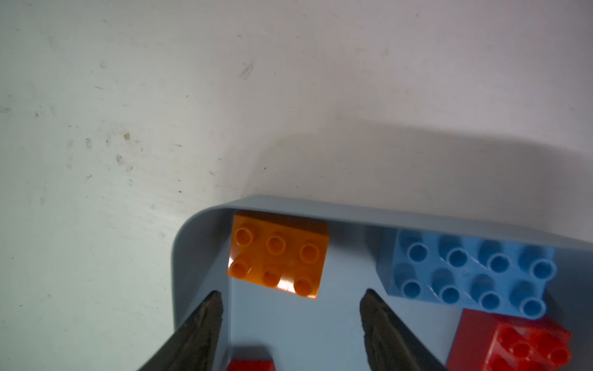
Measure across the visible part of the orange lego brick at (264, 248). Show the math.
Physical size ≈ 4.6 cm
Edge pixels: (231, 242), (324, 261)
Apparent size = sqrt((324 - 231)^2 + (261 - 242)^2) = 95 px
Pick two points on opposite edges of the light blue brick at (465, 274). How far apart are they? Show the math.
Physical size ≈ 3.1 cm
Edge pixels: (460, 307), (471, 236)
Apparent size = sqrt((471 - 460)^2 + (307 - 236)^2) = 72 px
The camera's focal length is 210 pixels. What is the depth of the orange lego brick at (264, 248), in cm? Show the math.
Depth = focal length * physical size / apparent size = 210 * 4.6 / 95 = 10.2 cm
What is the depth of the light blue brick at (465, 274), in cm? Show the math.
Depth = focal length * physical size / apparent size = 210 * 3.1 / 72 = 9.0 cm
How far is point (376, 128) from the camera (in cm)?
10.4
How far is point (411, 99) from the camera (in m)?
0.10
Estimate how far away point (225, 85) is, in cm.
11.0
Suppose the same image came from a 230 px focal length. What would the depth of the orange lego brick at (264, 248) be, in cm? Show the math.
Depth = focal length * physical size / apparent size = 230 * 4.6 / 95 = 11.1 cm
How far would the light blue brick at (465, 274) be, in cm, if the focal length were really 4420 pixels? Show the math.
Depth = focal length * physical size / apparent size = 4420 * 3.1 / 72 = 190.3 cm
